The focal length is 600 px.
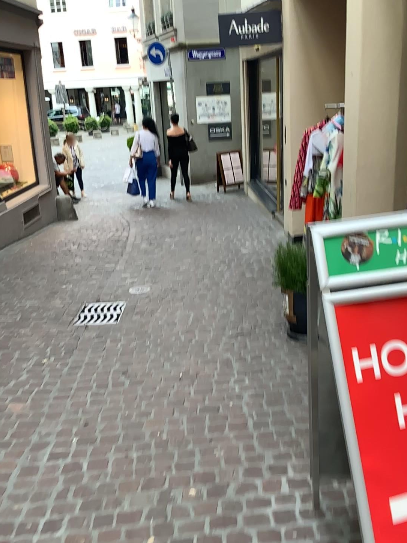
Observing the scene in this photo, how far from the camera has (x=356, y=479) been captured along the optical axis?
1.67 meters

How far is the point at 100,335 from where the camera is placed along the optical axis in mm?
4352

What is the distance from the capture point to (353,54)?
3.65m

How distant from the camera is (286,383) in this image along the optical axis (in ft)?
11.1

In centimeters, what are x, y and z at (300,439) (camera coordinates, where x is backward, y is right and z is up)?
(-277, 45, -79)

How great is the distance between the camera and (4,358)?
4006 millimetres

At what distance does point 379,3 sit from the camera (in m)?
3.45

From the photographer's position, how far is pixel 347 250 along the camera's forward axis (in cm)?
173

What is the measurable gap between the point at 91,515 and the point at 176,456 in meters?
0.49

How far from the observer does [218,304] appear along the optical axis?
4.89 m

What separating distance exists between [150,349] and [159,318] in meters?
0.64

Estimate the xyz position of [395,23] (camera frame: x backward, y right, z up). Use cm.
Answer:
(-338, 109, 140)

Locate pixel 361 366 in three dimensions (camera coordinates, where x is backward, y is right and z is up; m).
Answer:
(-1.72, 0.46, -0.28)

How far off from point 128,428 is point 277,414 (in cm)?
76

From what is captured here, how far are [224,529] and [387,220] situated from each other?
4.18 feet

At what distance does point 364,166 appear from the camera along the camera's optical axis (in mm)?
3676

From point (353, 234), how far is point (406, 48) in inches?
55.6

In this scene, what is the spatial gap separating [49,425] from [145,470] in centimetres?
72
